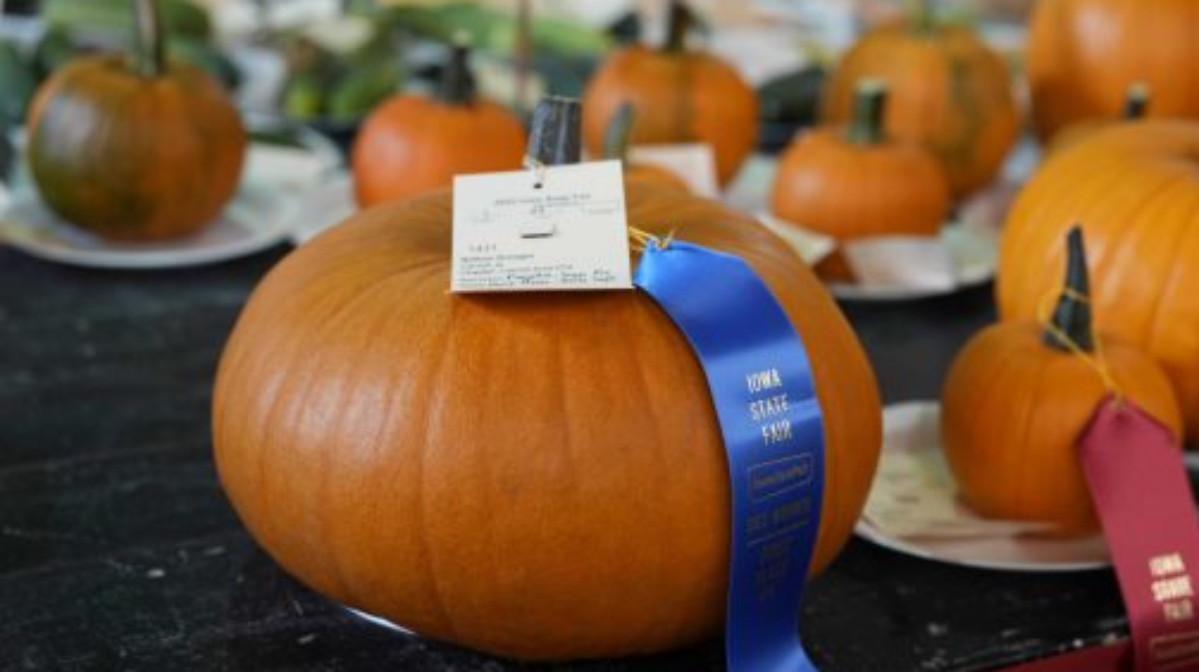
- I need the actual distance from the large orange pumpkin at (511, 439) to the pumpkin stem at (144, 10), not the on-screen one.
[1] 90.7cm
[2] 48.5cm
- 2
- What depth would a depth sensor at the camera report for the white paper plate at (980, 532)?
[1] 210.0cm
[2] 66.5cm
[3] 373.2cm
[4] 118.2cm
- 4
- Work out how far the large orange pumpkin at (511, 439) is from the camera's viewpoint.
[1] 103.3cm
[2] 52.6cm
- 1
